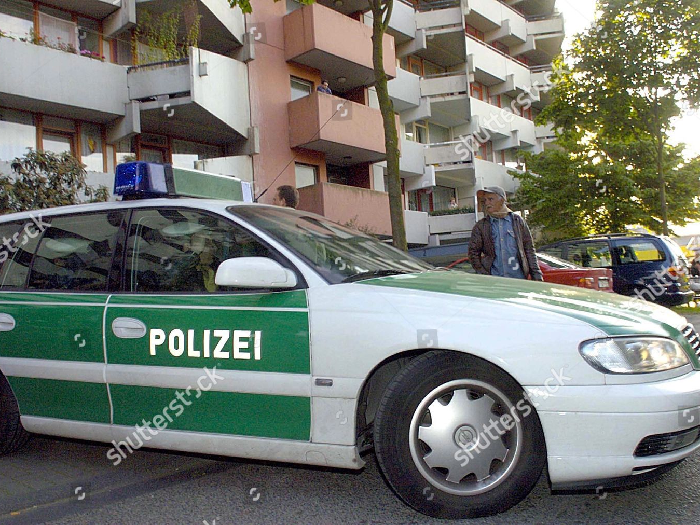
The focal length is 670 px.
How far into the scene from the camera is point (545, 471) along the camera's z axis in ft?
11.8

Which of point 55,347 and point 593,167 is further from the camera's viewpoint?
point 593,167

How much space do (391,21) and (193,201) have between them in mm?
22484

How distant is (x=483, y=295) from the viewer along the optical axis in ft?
10.2

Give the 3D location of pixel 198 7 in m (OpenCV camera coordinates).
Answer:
(-3.71, -6.24, 16.28)

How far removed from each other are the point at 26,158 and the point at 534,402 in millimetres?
10325

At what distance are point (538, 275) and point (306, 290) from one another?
336cm

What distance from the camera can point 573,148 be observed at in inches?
1103

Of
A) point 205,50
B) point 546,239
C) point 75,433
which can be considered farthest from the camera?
point 546,239

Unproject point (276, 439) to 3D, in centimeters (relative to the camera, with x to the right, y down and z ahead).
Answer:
(-36, 86, 325)

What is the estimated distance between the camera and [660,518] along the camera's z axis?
2.94 m

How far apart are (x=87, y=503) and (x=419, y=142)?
956 inches

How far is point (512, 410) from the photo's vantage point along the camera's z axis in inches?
115

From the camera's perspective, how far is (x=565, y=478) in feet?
9.23

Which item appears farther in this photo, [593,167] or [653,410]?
[593,167]

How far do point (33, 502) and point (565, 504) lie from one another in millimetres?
2724

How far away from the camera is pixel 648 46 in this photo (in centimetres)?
1669

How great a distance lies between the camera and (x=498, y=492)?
2.92m

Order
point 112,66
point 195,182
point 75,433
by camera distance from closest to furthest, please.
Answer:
point 75,433 < point 195,182 < point 112,66

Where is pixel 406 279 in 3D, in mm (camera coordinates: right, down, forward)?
(291, 90, 3469)

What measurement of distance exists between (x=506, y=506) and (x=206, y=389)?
155 centimetres

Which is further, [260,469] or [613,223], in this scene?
[613,223]

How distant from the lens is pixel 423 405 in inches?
118
